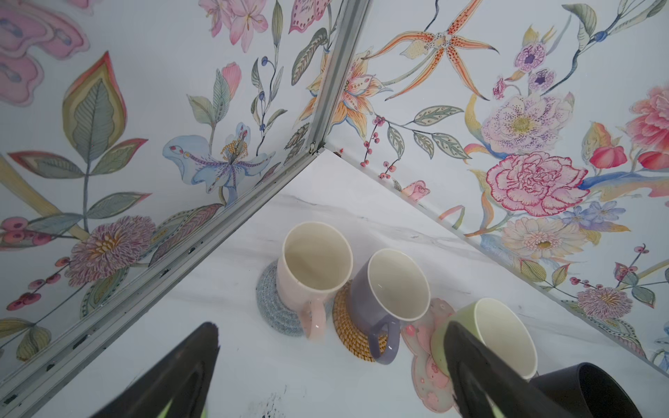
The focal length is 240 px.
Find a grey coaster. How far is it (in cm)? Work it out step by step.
Location: (275, 311)
Endpoints: (262, 272), (286, 334)
Apparent span = √((286 - 262)² + (334 - 272)²) = 66 px
Real span ≈ 8.4 cm
Distance = focal length · real span / apparent span = 240 · 8.4 / 66 = 30.5 cm
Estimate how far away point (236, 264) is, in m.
0.333
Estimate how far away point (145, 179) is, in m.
0.261
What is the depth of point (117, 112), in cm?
20.1
